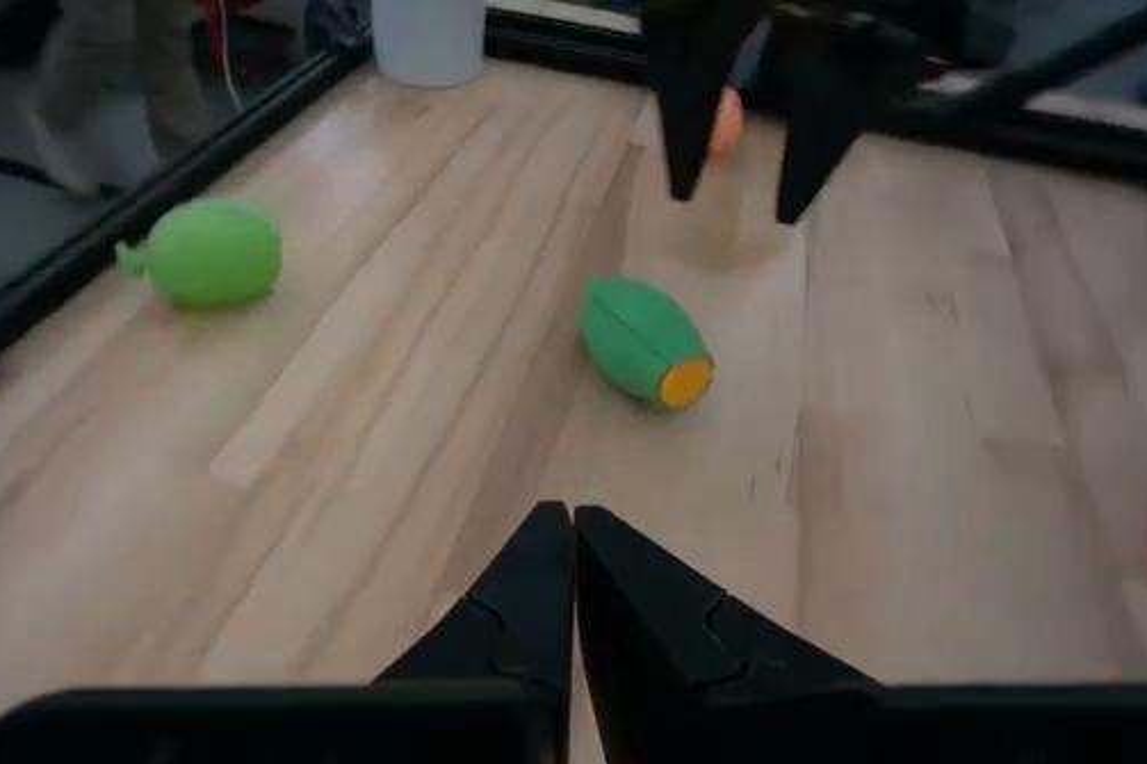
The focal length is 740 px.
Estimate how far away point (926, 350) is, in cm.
42.1
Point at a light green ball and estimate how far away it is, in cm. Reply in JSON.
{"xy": [210, 261], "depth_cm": 38.0}
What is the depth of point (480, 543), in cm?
30.7
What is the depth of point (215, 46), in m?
2.496
